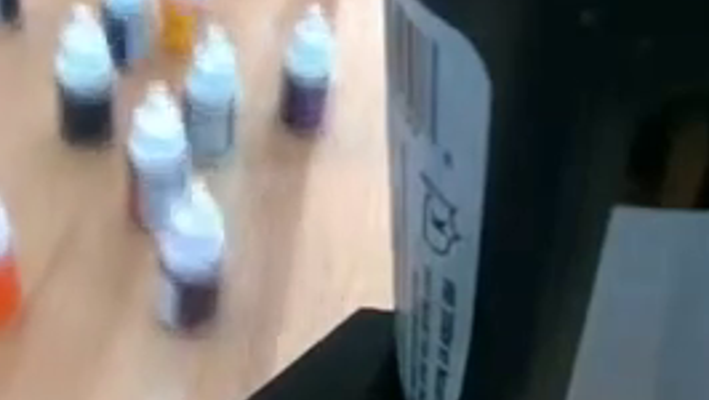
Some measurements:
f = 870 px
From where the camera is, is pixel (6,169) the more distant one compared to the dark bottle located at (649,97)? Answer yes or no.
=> yes
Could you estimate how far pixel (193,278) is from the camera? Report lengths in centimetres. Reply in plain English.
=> The range from the camera to pixel (193,278) is 25.1 cm.
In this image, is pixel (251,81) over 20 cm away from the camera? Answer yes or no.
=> yes
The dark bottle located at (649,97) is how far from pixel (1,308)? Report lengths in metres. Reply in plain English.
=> From pixel (1,308) to the dark bottle located at (649,97) it is 0.238 m.
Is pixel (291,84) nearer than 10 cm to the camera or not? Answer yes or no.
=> no
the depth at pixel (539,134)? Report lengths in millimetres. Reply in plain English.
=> Along the camera's viewing axis, pixel (539,134) is 54 mm out.
